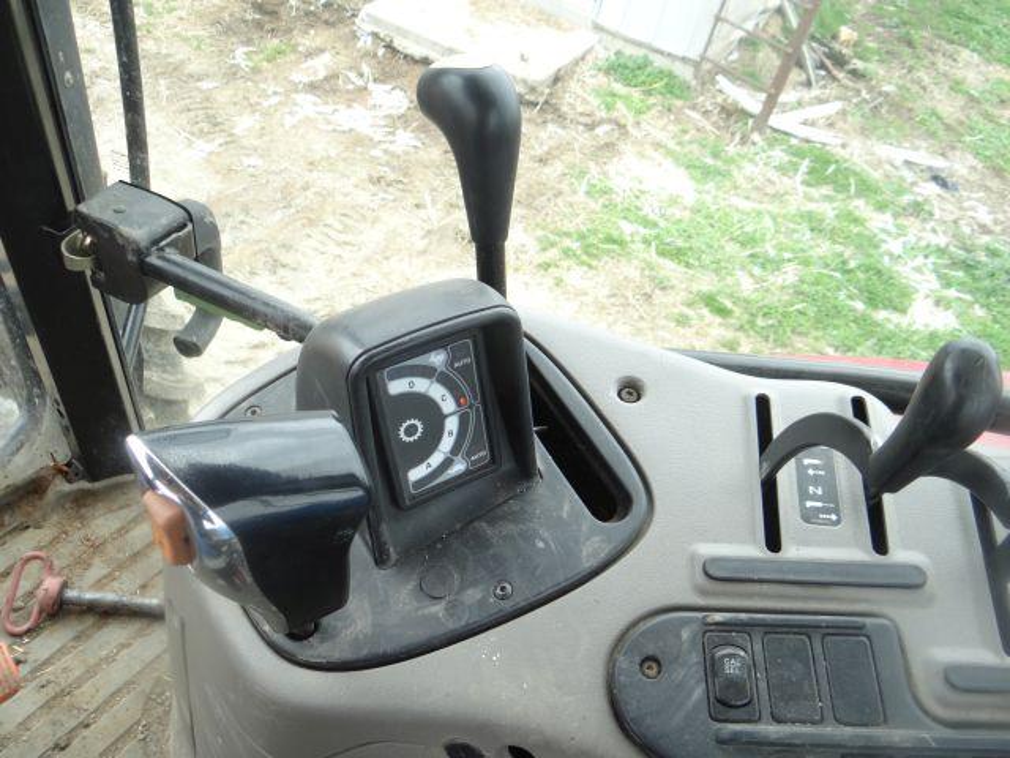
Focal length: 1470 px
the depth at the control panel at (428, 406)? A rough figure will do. Roughly 64 cm
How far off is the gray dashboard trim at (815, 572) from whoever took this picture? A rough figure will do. Roughly 63 cm
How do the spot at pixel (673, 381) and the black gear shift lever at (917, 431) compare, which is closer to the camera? The black gear shift lever at (917, 431)
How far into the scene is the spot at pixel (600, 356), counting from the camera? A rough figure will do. Roughly 72 cm
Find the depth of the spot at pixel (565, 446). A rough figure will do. Roughly 71 cm
